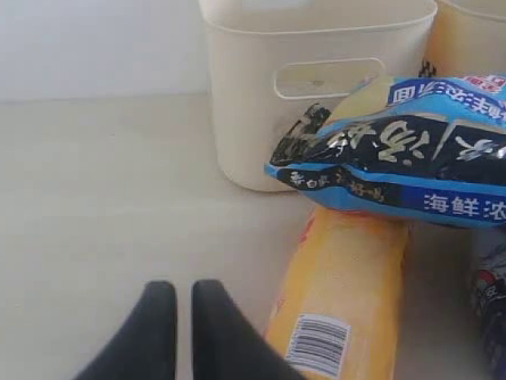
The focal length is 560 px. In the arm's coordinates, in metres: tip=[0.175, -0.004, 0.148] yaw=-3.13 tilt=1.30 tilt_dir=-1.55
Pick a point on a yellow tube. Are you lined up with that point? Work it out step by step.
Yellow tube: at (341, 286)
Where the gripper would land if lowered vertically: below the image
Error right in the image ≈ 0.073 m
Error up in the image ≈ 0.121 m
Image right, in the arm's axes = (cos(yaw), sin(yaw)) = (cos(-3.13), sin(-3.13)) = (-1.000, -0.012)
Image up, in the arm's axes = (-sin(yaw), cos(yaw)) = (0.012, -1.000)
Move = error right × image right + error up × image up = 0.073 × (-1.000, -0.012) + 0.121 × (0.012, -1.000) = (-0.072, -0.122) m
New position = tip + move = (0.175, -0.004) + (-0.072, -0.122) = (0.103, -0.126) m
Distance to move = √((-0.072)² + (-0.122)²) = 0.142 m
Lined up (within 0.02 m)? 0.142 ≥ 0.02, so no
